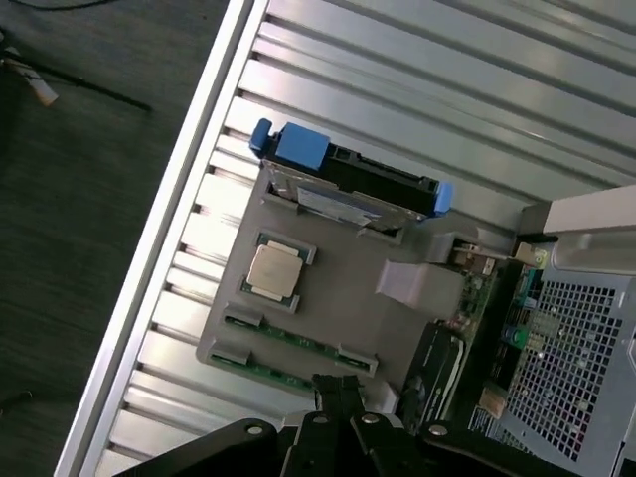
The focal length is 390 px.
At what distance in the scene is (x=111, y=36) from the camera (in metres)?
1.24

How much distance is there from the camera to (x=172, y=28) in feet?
4.07

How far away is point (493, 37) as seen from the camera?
39.0cm

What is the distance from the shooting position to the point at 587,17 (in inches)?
15.55

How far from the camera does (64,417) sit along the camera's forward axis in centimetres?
118.2

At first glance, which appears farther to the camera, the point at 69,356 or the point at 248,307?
the point at 69,356

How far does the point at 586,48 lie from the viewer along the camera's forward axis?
39.5 centimetres

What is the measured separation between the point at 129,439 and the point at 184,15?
4.241 ft

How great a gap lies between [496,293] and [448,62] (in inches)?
9.16

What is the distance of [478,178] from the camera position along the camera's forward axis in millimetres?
389

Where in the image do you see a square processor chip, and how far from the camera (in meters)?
[274,270], 0.353 meters

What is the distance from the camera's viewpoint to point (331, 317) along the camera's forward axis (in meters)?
0.37

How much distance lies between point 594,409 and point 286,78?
0.36 m

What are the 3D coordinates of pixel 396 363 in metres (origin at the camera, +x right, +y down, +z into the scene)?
(0.074, 0.112, 0.366)

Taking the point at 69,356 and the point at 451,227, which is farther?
the point at 69,356

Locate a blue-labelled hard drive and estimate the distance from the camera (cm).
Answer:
(342, 184), 22.2 cm

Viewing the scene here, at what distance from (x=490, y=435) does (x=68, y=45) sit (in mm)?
1526

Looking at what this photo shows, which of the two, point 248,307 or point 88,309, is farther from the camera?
point 88,309

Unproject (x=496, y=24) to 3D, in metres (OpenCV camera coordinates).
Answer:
(0.181, -0.221, 0.392)

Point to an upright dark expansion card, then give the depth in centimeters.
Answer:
(437,363), 30.2 centimeters
